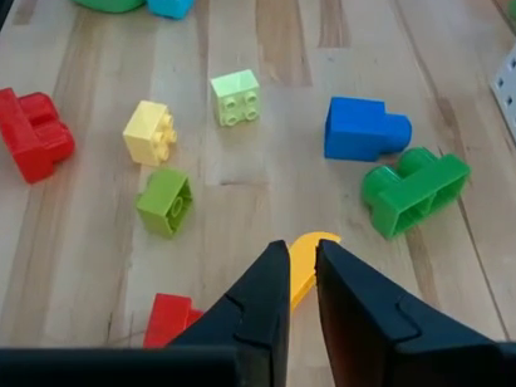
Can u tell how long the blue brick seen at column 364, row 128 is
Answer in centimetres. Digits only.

6.1

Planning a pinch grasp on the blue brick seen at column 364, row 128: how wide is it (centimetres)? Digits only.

4.3

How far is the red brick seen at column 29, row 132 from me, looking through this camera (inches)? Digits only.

10.5

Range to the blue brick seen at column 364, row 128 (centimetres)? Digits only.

27.7

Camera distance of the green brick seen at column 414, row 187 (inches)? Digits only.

9.9

